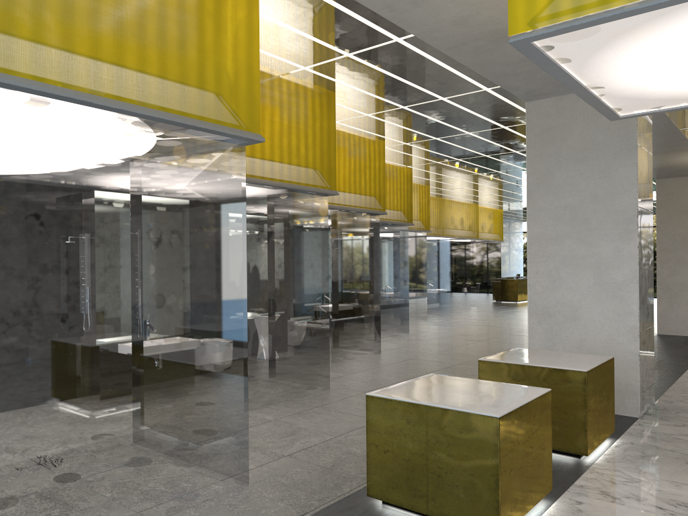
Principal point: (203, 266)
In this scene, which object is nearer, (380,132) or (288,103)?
(288,103)

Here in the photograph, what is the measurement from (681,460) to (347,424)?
4.10 m

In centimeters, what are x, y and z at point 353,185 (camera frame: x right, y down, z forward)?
(383, -208, 1476)

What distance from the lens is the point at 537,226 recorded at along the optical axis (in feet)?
33.3

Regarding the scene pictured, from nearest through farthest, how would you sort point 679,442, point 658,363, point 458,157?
point 679,442 → point 658,363 → point 458,157

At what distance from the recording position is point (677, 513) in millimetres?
5635

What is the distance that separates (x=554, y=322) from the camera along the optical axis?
998 cm

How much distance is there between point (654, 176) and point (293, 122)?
52.5 feet

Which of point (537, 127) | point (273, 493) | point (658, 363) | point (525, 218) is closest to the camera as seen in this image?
point (273, 493)

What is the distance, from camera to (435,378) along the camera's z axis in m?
6.59

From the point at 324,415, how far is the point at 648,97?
605cm

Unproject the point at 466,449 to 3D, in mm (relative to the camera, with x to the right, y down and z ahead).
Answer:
(2343, 1636, 5142)

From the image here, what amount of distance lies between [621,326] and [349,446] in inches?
206

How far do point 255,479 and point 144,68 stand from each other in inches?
182

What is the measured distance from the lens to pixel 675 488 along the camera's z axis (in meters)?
6.26

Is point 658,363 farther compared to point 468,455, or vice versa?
point 658,363

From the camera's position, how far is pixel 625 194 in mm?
9249

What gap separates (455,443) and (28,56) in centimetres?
495

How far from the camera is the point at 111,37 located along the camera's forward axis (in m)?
5.05

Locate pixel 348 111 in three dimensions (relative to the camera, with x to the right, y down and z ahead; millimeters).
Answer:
(3219, -3470, 12793)

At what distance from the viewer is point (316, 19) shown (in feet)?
26.3

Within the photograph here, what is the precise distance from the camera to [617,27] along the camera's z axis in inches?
161

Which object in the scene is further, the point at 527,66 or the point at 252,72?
the point at 527,66
